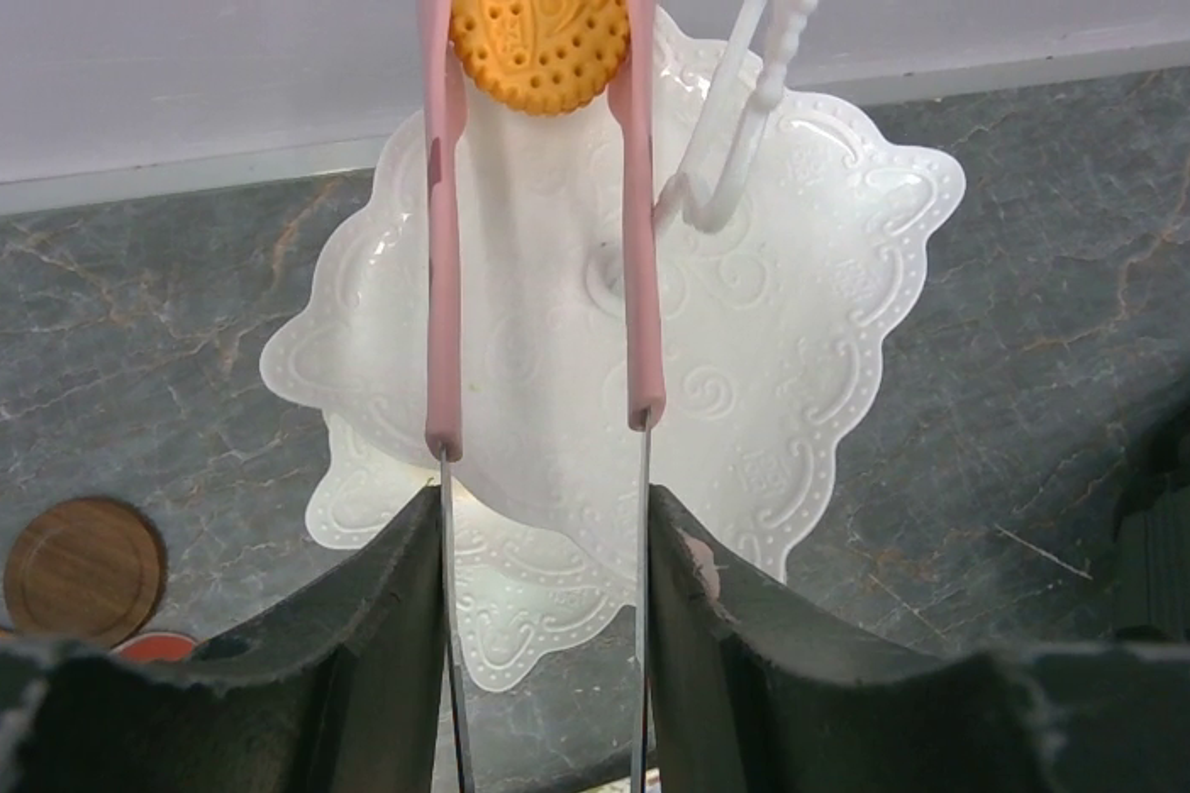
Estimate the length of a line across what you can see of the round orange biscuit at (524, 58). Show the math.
Actual span: about 4.2 cm
Opposite edges: (460, 58), (624, 58)
Apparent span = 624 - 460 = 164 px
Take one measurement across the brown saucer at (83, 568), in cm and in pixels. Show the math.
Actual span: about 9.1 cm
Opposite edges: (9, 554), (165, 582)
Apparent span = sqrt((165 - 9)^2 + (582 - 554)^2) = 158 px
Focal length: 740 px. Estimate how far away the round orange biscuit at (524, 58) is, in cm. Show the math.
Distance = focal length * actual span / apparent span = 740 * 4.2 / 164 = 19.0 cm
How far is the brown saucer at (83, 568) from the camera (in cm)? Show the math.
Distance = focal length * actual span / apparent span = 740 * 9.1 / 158 = 42.6 cm
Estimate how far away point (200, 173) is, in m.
0.471
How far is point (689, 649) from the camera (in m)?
0.102
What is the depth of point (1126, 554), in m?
0.375
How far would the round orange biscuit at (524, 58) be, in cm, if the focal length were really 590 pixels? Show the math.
Distance = focal length * actual span / apparent span = 590 * 4.2 / 164 = 15.1 cm
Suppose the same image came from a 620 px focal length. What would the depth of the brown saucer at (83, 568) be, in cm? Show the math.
Distance = focal length * actual span / apparent span = 620 * 9.1 / 158 = 35.7 cm
